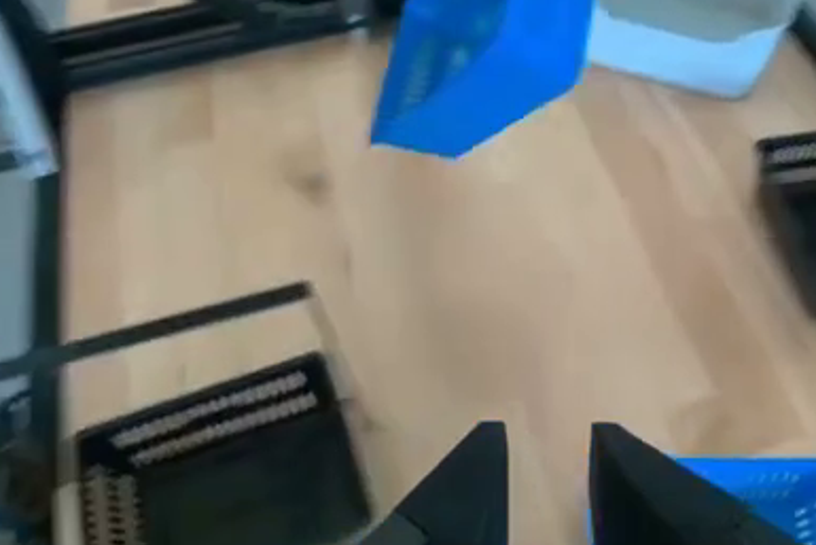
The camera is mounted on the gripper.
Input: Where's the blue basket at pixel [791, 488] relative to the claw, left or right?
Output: Hmm, right.
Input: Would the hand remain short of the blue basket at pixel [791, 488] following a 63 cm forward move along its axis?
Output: No
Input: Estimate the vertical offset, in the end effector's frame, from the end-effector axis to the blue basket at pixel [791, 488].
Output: Jog 17.6 cm down.
